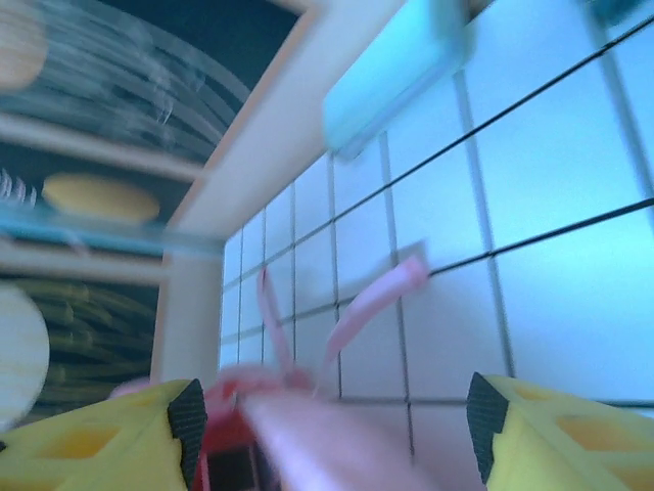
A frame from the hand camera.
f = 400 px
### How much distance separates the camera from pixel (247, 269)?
69.4cm from the camera.

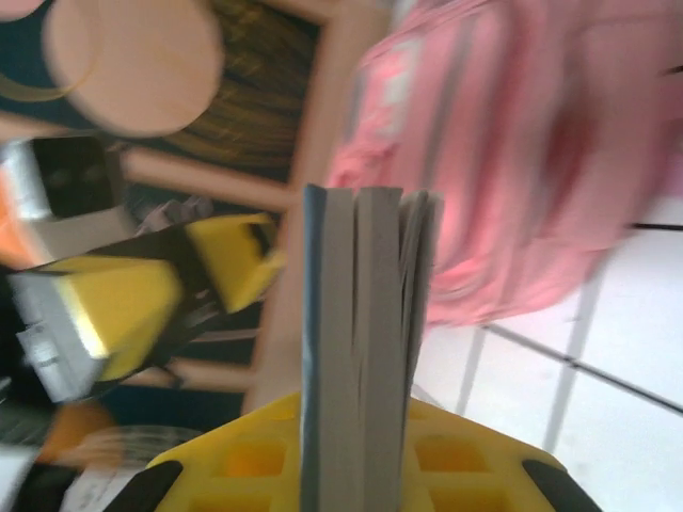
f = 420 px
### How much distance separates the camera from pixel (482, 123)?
30.1cm from the camera.

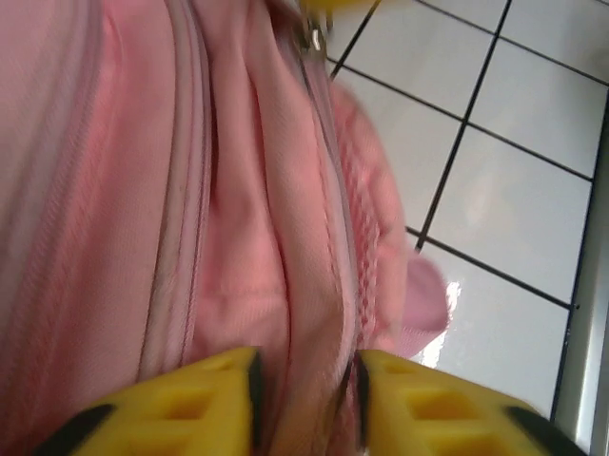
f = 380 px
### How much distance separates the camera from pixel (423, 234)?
23.4cm from the camera.

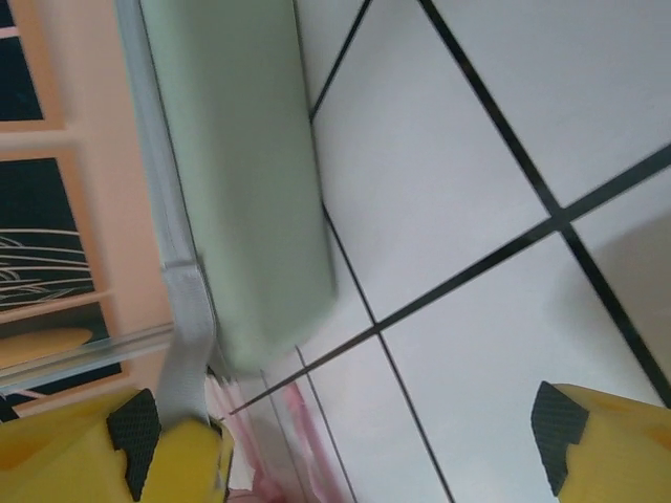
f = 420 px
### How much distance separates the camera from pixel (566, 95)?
9.5cm from the camera.

